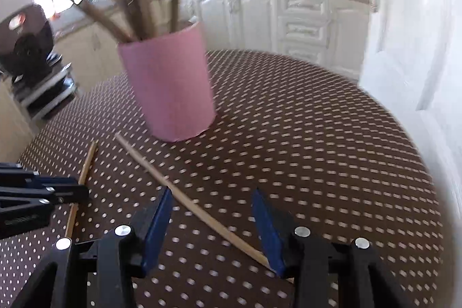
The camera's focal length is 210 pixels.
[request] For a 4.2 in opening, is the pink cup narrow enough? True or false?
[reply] true
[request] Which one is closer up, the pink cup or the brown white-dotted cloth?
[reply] the pink cup
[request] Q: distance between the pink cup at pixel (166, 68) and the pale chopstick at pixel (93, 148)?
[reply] 5.7 in
